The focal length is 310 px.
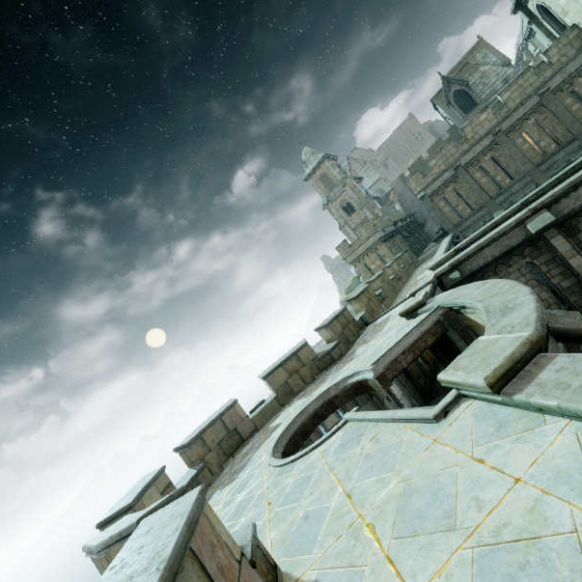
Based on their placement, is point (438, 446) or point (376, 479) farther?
point (376, 479)

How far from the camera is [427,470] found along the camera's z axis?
11.0 feet

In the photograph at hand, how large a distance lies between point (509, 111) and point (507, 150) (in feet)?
8.39

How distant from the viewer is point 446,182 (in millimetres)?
25579

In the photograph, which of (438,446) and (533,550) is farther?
(438,446)

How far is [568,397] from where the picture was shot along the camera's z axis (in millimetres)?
2683

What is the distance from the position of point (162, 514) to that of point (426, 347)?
7.42m

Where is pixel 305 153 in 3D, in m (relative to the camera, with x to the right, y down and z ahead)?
(2.68, -24.52, 55.48)

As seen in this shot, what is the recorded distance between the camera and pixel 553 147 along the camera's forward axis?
21.9m

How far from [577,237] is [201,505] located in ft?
46.3

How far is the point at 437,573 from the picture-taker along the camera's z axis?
231 centimetres

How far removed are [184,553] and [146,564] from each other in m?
0.28

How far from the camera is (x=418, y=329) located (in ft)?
28.0

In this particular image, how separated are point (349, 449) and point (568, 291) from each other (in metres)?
11.6

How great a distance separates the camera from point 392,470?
379 centimetres

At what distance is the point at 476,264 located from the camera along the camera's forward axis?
40.8 feet

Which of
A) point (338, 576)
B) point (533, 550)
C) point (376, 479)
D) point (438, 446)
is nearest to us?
point (533, 550)

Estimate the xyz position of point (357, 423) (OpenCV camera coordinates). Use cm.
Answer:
(126, 248, 576)

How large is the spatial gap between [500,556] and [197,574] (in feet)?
6.98

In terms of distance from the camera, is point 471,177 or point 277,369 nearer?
point 277,369

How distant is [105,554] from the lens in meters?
3.75

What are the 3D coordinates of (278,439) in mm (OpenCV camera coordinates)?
(-328, 4058, 8395)

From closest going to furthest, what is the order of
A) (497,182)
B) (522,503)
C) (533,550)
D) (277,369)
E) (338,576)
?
1. (533,550)
2. (522,503)
3. (338,576)
4. (277,369)
5. (497,182)
